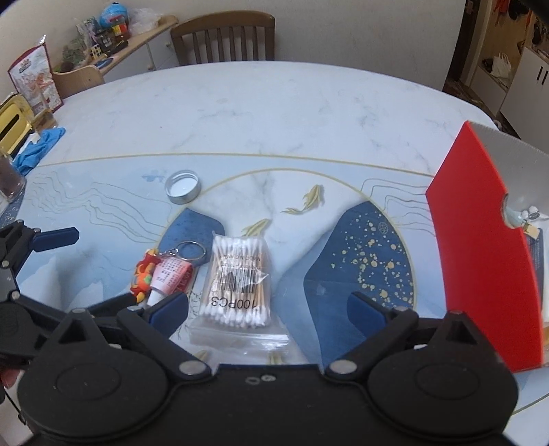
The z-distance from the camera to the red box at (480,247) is 15.2 cm.
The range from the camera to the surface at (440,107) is 36.0 cm.
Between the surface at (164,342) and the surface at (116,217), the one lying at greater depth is the surface at (116,217).
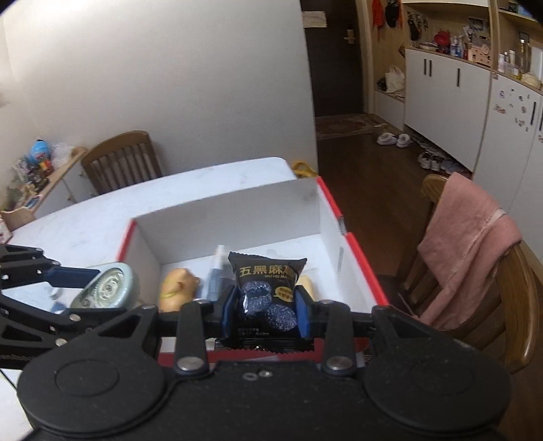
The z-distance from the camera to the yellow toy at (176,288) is 31.3 cm.
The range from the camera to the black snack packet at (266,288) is 13.4 cm.
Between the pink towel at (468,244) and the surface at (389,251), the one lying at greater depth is the surface at (389,251).
